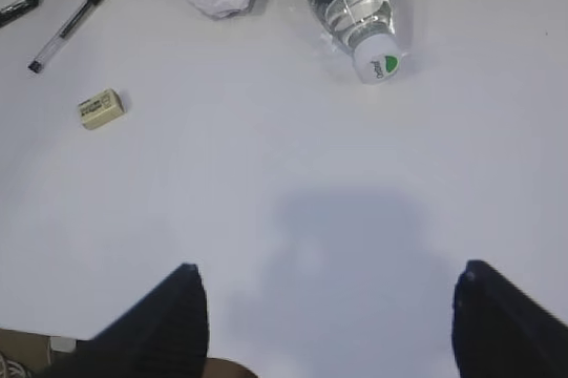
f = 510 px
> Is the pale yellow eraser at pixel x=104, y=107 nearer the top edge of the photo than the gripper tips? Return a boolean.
True.
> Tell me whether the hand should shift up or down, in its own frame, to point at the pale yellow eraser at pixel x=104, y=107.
Move the gripper down.
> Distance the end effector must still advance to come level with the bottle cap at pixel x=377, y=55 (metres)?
Close to 0.256 metres.
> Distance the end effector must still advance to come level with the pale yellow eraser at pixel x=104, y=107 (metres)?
Close to 0.308 metres.
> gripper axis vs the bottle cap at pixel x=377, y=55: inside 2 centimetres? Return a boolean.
False
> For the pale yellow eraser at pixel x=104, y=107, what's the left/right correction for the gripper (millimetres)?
I'd say 174 millimetres left.
